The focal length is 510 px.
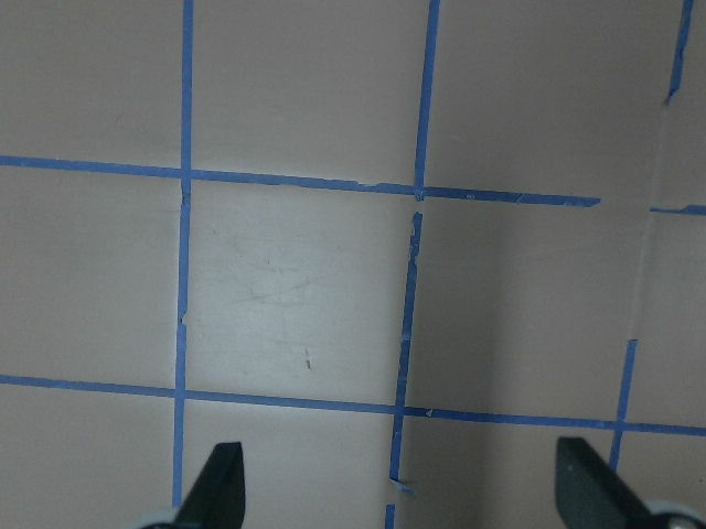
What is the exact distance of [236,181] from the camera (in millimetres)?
527

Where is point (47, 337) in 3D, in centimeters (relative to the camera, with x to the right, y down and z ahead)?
(-33.4, 7.7, 55.4)

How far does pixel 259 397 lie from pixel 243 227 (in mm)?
186

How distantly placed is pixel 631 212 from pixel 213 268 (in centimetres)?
43.8

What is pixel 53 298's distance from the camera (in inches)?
21.54

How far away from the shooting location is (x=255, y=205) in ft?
1.739

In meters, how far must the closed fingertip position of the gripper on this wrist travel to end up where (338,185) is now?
0.393

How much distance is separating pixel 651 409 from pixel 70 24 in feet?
2.384

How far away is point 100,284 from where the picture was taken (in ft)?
1.786

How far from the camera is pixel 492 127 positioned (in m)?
0.516

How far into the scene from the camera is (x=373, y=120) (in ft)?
1.693

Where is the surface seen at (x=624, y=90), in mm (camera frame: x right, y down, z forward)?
(268, -175, 509)

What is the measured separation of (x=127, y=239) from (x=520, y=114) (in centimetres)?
42.4

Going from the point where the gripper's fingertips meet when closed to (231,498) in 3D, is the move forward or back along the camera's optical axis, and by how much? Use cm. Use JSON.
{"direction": "back", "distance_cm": 2.9}

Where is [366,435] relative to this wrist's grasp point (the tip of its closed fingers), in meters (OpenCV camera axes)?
(-0.001, 0.130, 0.405)

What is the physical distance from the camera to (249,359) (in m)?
0.555

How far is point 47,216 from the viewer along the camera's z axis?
1.753 ft

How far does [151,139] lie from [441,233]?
31.2 centimetres

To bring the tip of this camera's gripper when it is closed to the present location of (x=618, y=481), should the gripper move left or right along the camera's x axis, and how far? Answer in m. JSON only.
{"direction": "right", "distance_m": 0.048}

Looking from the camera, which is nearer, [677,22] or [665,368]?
[677,22]

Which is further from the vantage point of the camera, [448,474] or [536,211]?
[448,474]

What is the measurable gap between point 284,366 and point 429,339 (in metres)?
0.160

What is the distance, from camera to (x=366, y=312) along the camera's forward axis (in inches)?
21.46

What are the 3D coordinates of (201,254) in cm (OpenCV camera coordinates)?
(-16.3, -1.3, 53.8)
